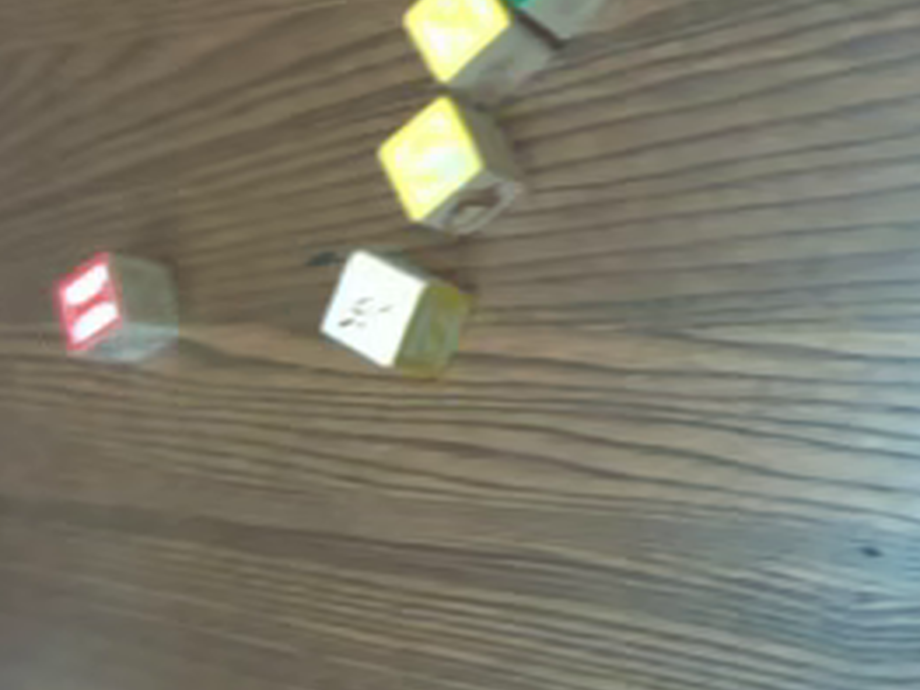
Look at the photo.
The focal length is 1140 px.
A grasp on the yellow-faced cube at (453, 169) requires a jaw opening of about 39 millimetres.
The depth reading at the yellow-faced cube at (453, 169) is 352 millimetres.
